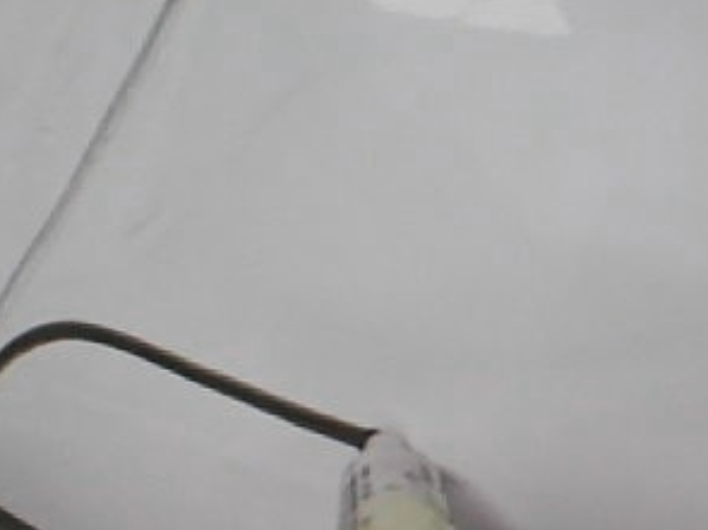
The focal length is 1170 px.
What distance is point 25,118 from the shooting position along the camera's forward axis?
0.238 m

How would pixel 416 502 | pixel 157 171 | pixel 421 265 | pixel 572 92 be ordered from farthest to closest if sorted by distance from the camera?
pixel 157 171
pixel 421 265
pixel 572 92
pixel 416 502

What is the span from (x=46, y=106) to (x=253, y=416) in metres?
0.073

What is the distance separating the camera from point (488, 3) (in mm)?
171

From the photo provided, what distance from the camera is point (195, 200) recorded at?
0.710 feet

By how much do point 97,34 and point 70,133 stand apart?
0.070 feet

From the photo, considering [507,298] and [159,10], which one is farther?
[159,10]

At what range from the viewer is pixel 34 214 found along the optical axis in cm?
24.4

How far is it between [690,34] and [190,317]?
0.111m

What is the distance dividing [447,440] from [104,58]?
9.5 centimetres

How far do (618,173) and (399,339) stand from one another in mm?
50

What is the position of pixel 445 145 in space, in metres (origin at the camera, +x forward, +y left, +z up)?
(0.181, -0.014, 0.018)

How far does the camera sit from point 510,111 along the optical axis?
0.568 feet

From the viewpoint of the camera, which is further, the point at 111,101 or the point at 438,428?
the point at 111,101

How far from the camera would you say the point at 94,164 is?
0.230 m

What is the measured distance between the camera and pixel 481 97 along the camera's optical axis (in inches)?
6.92

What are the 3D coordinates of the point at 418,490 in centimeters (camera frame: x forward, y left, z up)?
(11.9, -0.7, -2.3)

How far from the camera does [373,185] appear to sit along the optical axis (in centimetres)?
19.1

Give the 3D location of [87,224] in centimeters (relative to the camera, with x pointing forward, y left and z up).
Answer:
(23.5, 5.2, 0.8)

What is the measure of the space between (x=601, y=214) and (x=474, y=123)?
24 mm

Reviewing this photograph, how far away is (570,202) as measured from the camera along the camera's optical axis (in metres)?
0.171

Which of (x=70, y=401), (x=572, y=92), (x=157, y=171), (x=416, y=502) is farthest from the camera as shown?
(x=70, y=401)

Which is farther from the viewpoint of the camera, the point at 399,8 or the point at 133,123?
the point at 133,123
